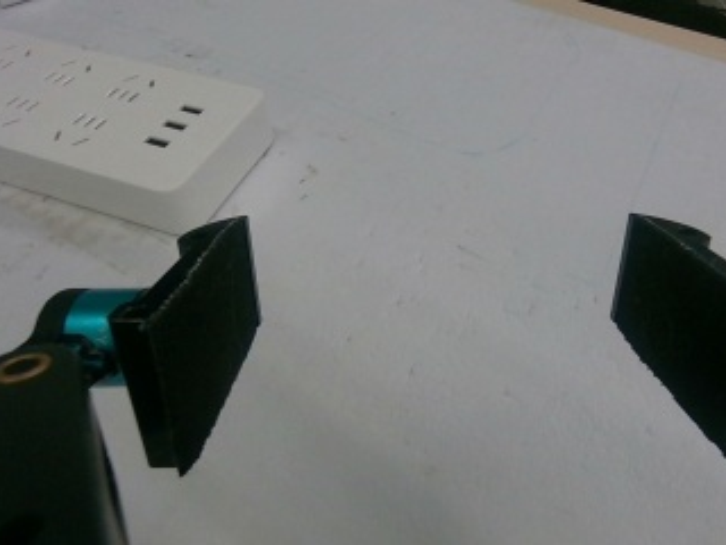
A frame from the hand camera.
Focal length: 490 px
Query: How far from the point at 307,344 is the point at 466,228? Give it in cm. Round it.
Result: About 10 centimeters.
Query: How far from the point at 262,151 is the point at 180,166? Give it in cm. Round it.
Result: About 6 centimeters.
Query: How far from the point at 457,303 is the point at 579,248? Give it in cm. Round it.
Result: About 7 centimeters.
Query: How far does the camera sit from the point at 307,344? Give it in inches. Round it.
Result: It's roughly 8 inches from the lens.
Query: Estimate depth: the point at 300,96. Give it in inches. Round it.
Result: Somewhere near 12 inches.
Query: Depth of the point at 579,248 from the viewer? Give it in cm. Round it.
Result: It's 23 centimeters away.
